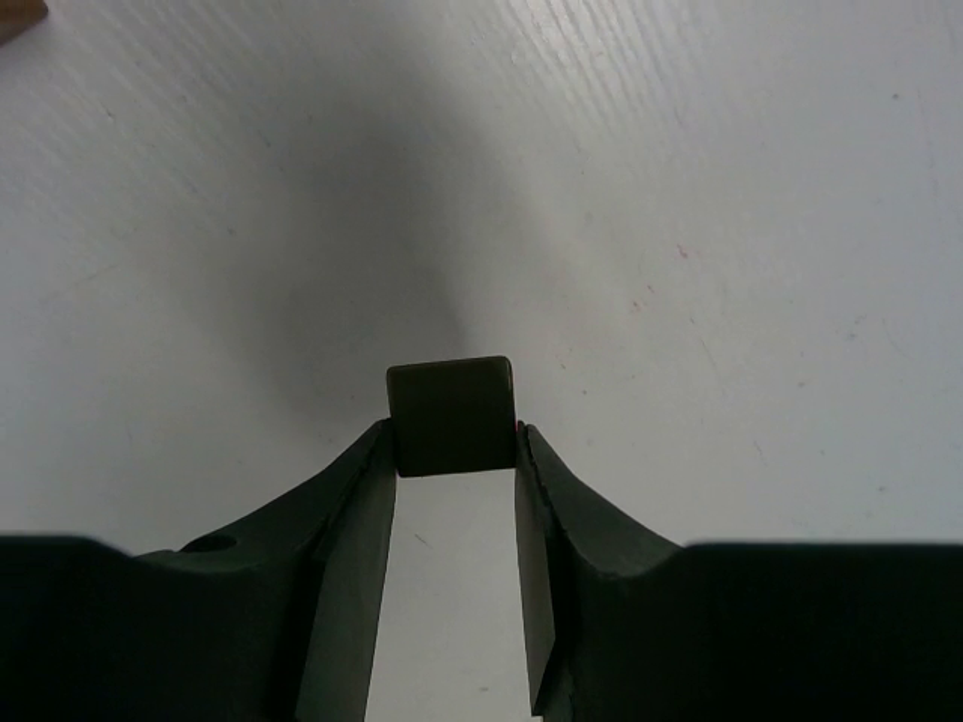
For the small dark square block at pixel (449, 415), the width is 0.029 m.
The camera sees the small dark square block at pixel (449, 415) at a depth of 0.137 m.
